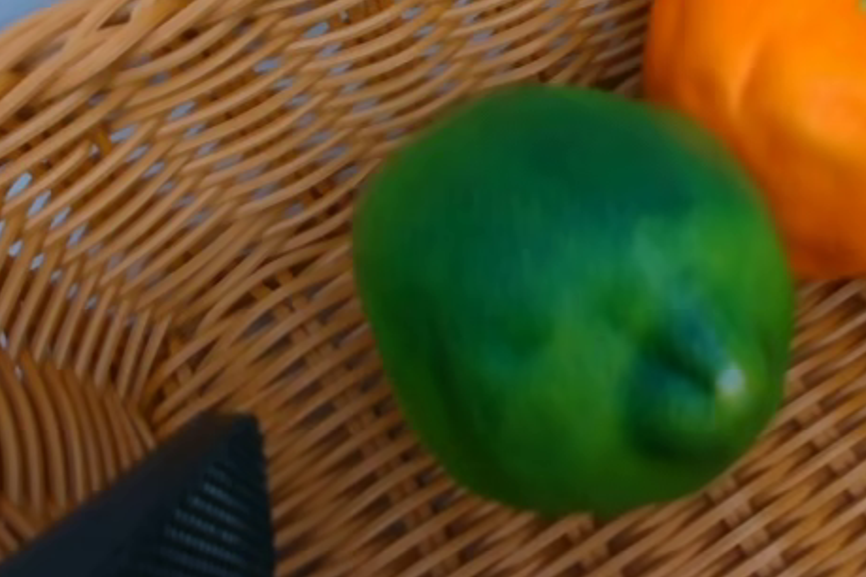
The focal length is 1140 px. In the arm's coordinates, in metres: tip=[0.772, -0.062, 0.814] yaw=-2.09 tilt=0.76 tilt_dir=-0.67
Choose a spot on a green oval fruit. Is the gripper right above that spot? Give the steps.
Green oval fruit: at (578, 300)
Where the gripper would land: (613, 459)
Gap right in the image: about -0.005 m
Gap up in the image: about 0.018 m
Image right, in the arm's axes = (cos(yaw), sin(yaw)) = (cos(-2.09), sin(-2.09)) = (-0.496, -0.868)
Image up, in the arm's axes = (-sin(yaw), cos(yaw)) = (0.868, -0.496)
Move = gap right * image right + gap up * image up = -0.005 * (-0.496, -0.868) + 0.018 * (0.868, -0.496) = (0.018, -0.005) m
Goal = tip + move = (0.772, -0.062) + (0.018, -0.005) = (0.790, -0.067) m
Distance to move = sqrt(0.018^2 + (-0.005)^2) = 0.019 m
Lined up (within 0.02 m)? 0.019 < 0.02, so yes
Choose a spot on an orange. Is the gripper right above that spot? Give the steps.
Orange: at (859, 66)
Where the gripper would land: (613, 459)
Gap right in the image: about 0.039 m
Gap up in the image: about 0.058 m
Image right, in the arm's axes = (cos(yaw), sin(yaw)) = (cos(-2.09), sin(-2.09)) = (-0.496, -0.868)
Image up, in the arm's axes = (-sin(yaw), cos(yaw)) = (0.868, -0.496)
Move = gap right * image right + gap up * image up = 0.039 * (-0.496, -0.868) + 0.058 * (0.868, -0.496) = (0.031, -0.063) m
Goal = tip + move = (0.772, -0.062) + (0.031, -0.063) = (0.803, -0.125) m
Distance to move = sqrt(0.031^2 + (-0.063)^2) = 0.070 m
Lined up (within 0.02 m)? 0.070 >= 0.02, so no
